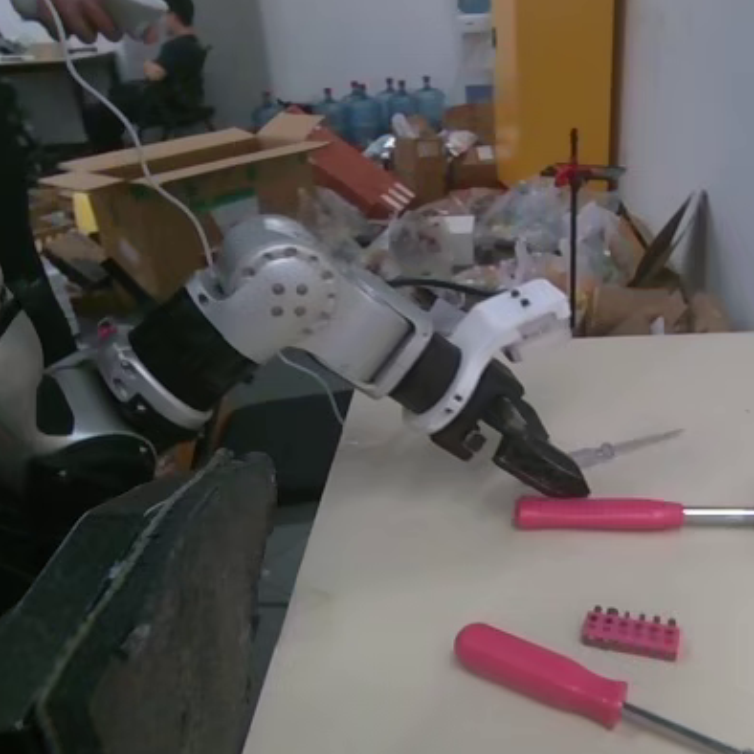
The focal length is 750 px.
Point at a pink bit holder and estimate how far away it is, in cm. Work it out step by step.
Location: (615, 630)
Edge pixels: (585, 624), (681, 641)
Span in pixels = √((681 - 585)² + (641 - 624)²) = 97 px
Physical span ≈ 4.8 cm
Depth = focal length × physical span / span in pixels = 750 × 4.8 / 97 = 37.1 cm
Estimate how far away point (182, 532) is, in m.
0.07
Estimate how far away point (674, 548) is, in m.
0.44
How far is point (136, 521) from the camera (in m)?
0.07
